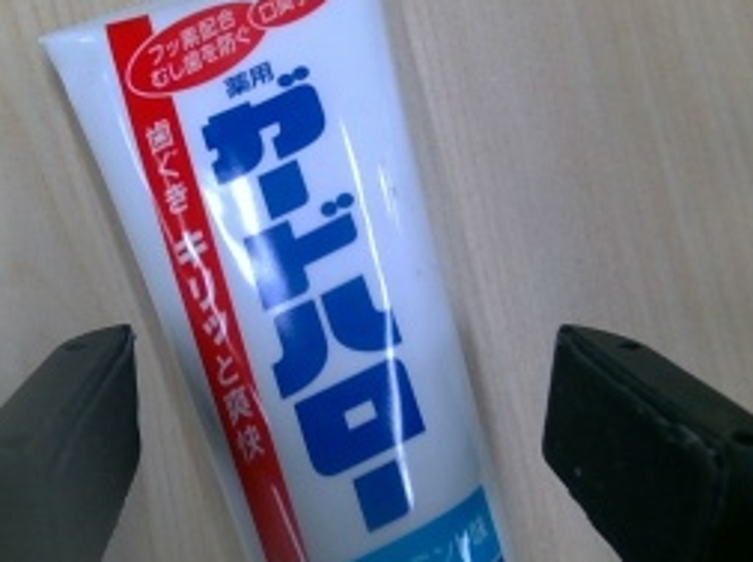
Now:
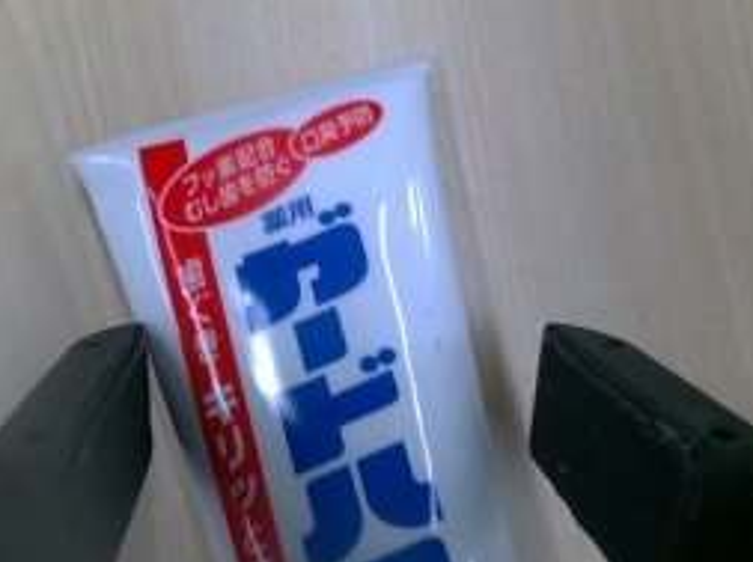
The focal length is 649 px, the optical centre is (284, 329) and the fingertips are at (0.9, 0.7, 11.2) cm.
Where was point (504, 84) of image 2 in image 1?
out of view
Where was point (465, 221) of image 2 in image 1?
[418, 101]
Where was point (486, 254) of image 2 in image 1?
[439, 132]
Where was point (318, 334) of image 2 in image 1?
[281, 184]
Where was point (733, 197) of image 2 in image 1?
[664, 75]
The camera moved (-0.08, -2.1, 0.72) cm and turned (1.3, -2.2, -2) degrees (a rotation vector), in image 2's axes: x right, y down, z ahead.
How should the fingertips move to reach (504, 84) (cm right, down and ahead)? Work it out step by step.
In image 1: out of view, so can't triangulate
Depth ~ 12.1 cm
Right of the camera = (x - centre x) * depth / focal length = (504 - 284) * 12.1 / 649 = 4.1 cm
Down from the camera = (y - centre y) * depth / focal length = (84 - 329) * 12.1 / 649 = -4.6 cm
Offset = (right, down, depth) - fingertips = (4.1, -4.6, 12.1) - (0.9, 0.7, 11.2) = (3.2, -5.3, 0.9) cm
Would the fingertips close on that exact spot? no
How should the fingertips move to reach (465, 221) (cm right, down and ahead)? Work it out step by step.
In image 1: (418, 101)
Lens distortion: small
With the camera's turn undone = (418, 101) rotated by (-1.3, 2.2, 2) degrees = (451, 121)
Shift in y = 121 - 221 = -100 px
Pixels from centre = 121 - 329 = -208 px
Depth = (focal length * move down - pixels from centre * move ahead) / shift = (649 * (-2.1) - (-208) * 0.72) / (-100) = (-1362.9 - (-149.76)) / (-100) = -1213.14 / (-100) = 12.1 cm
Right of the camera = (x - centre x) * depth / focal length = (465 - 284) * 12.1 / 649 = 3.4 cm
Down from the camera = (y - centre y) * depth / focal length = (221 - 329) * 12.1 / 649 = -2.0 cm
Offset = (right, down, depth) - fingertips = (3.4, -2.0, 12.1) - (0.9, 0.7, 11.2) = (2.5, -2.7, 0.9) cm
Would the fingertips close on that exact spot? no
